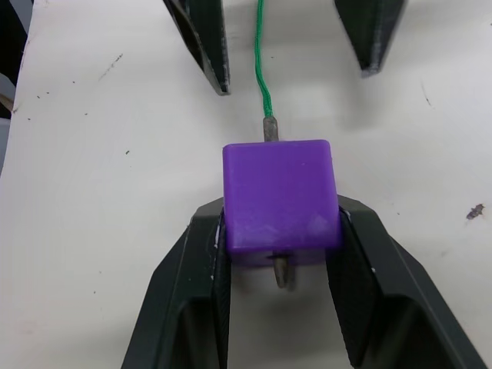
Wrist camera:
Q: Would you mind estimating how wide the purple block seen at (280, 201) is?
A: Looks like 2.8 centimetres.
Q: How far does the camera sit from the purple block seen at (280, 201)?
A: 7.5 centimetres or so.
